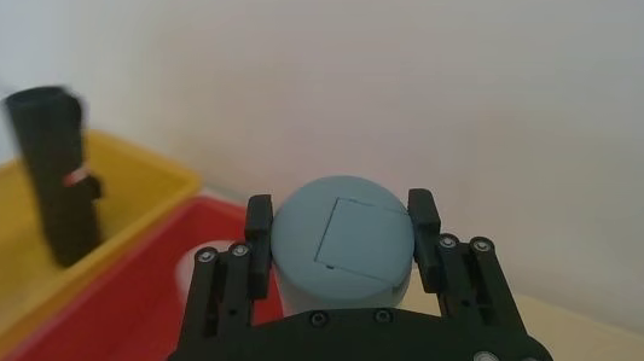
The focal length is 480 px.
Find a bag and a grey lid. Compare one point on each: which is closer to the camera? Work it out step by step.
Bag: at (52, 175), depth ≈ 38.2 cm
Grey lid: at (338, 242), depth ≈ 15.7 cm
Compare the depths: 15.7 < 38.2
Closer to the camera: grey lid
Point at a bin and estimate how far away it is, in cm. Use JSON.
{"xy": [9, 267], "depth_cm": 42.4}
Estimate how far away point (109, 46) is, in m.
0.55
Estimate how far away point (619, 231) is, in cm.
32.5
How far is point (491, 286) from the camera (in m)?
0.14
